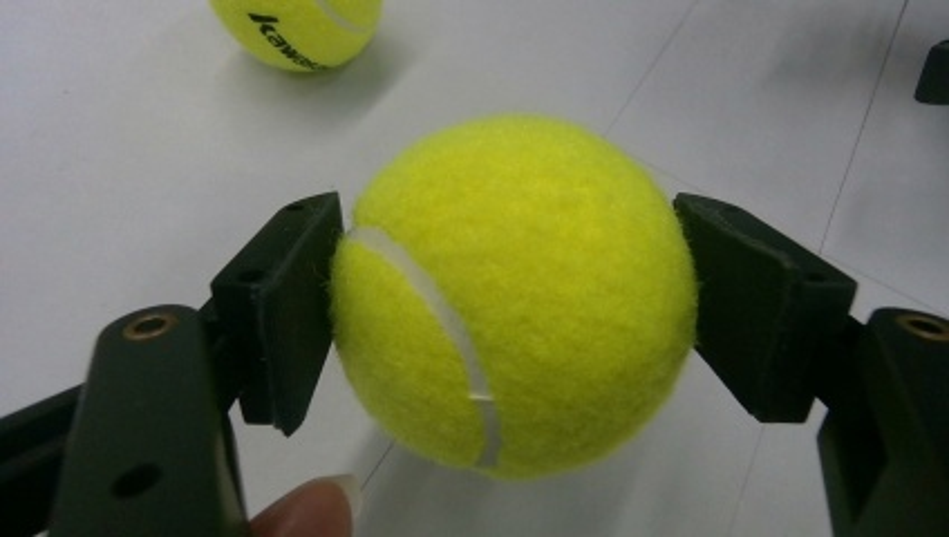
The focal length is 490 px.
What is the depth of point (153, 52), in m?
0.206
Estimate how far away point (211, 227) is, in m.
0.167
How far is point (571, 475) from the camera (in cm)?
13.8
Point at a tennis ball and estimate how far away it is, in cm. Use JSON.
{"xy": [511, 287], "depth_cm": 7.5}
